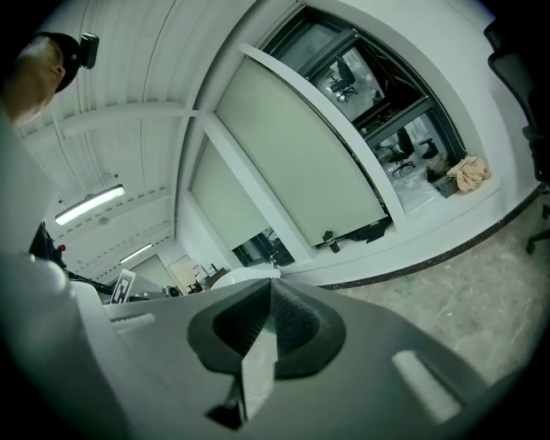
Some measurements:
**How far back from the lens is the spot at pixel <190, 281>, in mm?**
About 3935 mm.

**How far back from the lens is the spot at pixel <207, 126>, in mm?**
About 1206 mm.

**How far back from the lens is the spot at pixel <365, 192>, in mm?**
About 780 mm.

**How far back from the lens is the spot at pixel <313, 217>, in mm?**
About 1094 mm.

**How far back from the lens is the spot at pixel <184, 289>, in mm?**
About 3760 mm.

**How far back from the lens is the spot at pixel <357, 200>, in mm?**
About 835 mm.

